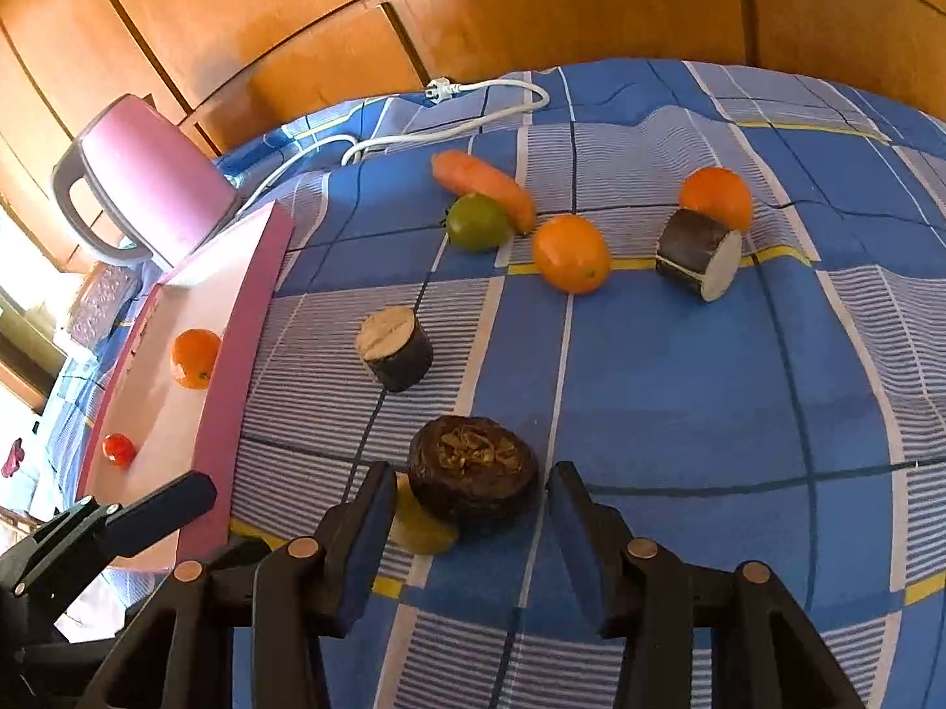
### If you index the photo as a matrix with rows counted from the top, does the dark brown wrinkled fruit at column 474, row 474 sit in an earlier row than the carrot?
No.

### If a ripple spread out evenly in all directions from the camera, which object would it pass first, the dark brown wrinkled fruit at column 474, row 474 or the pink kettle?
The dark brown wrinkled fruit.

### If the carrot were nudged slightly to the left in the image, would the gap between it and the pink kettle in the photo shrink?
Yes.

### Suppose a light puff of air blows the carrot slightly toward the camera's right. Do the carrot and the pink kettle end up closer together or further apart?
Further apart.

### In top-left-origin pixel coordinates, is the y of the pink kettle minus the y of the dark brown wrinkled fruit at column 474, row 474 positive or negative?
Negative.

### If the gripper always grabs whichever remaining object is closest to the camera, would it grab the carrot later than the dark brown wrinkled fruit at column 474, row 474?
Yes.

